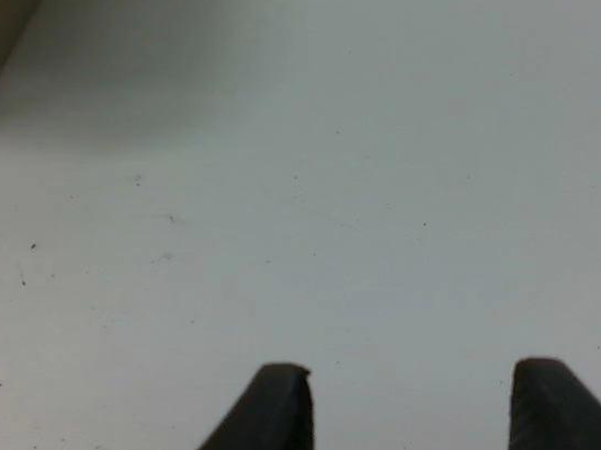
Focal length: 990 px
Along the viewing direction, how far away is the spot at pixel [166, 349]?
Around 33.9 cm.
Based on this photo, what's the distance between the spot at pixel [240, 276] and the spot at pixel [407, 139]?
~11.5 cm
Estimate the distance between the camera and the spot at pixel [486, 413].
Around 31.9 cm.
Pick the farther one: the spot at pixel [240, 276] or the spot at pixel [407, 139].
The spot at pixel [407, 139], it's more distant.
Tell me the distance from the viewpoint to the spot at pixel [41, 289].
Roughly 36.1 cm.
